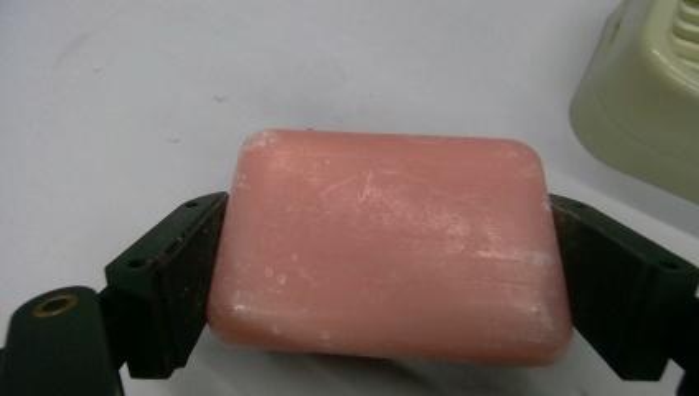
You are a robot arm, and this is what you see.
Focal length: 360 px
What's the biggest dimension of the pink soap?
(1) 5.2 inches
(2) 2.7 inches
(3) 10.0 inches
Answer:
(2) 2.7 inches
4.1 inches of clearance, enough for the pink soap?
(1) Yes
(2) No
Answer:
(1) Yes
